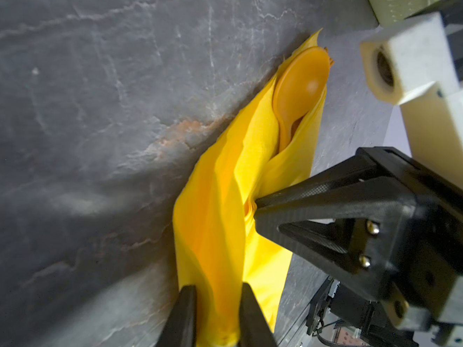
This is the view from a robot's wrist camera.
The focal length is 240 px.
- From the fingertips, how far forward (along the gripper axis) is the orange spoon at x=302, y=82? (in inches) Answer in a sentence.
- The approach-axis offset between the TCP and the orange spoon at x=302, y=82 is 3.6 inches.
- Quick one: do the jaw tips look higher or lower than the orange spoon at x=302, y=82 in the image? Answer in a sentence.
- In the image, the jaw tips appear lower than the orange spoon at x=302, y=82.
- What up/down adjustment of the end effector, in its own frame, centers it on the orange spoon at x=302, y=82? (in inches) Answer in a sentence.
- Viewed through the wrist-mounted camera, the orange spoon at x=302, y=82 is displaced vertically from the gripper's boresight by 2.5 inches up.
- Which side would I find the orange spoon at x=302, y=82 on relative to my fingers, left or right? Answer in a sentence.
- Measured against the claw, the orange spoon at x=302, y=82 lies right.
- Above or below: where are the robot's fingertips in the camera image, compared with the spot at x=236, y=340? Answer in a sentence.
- The robot's fingertips appear above the spot at x=236, y=340 in the camera image.
